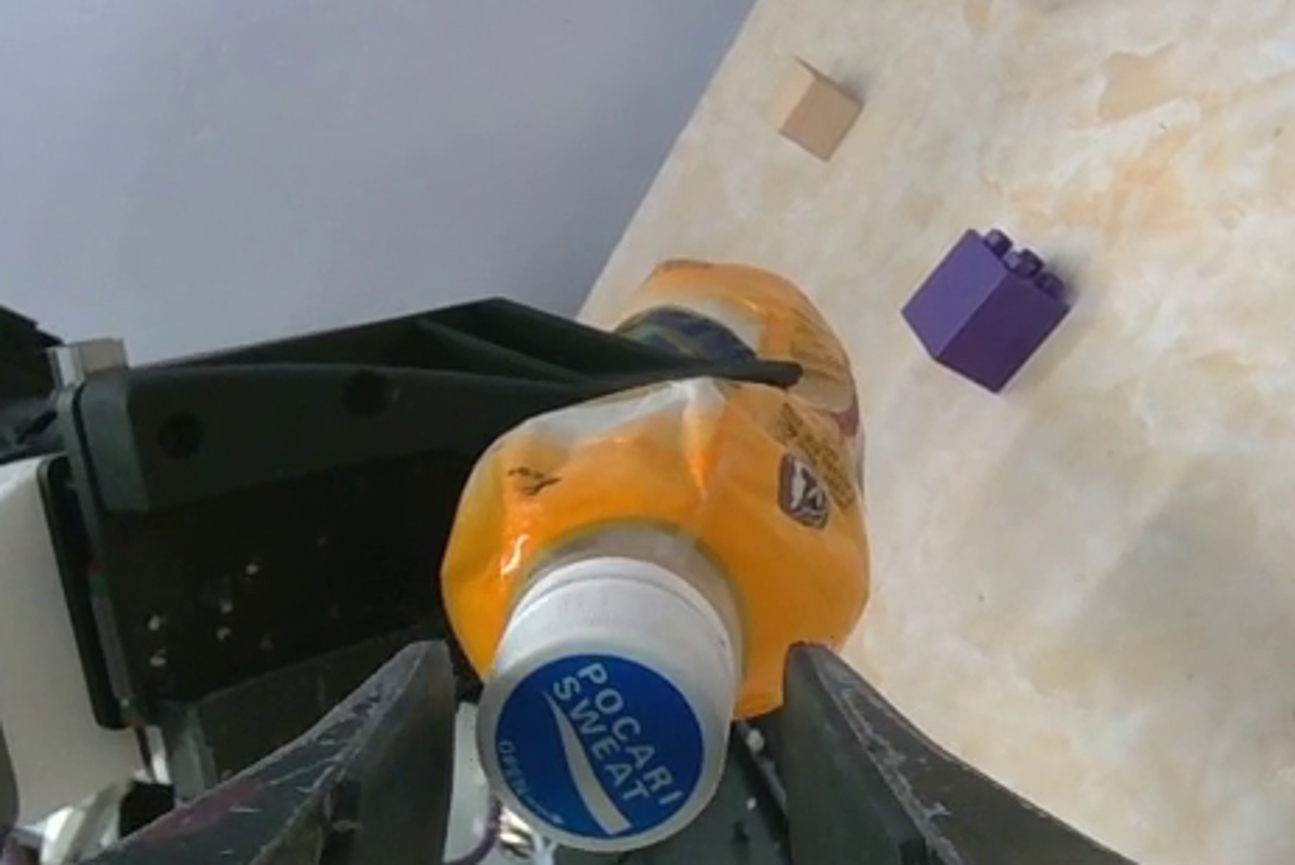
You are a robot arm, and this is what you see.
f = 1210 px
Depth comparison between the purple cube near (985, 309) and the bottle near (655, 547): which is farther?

purple cube

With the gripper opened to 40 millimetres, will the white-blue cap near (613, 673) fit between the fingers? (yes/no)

yes

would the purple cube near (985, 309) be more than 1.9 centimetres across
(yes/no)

yes

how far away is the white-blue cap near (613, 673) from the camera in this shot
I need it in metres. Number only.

0.137

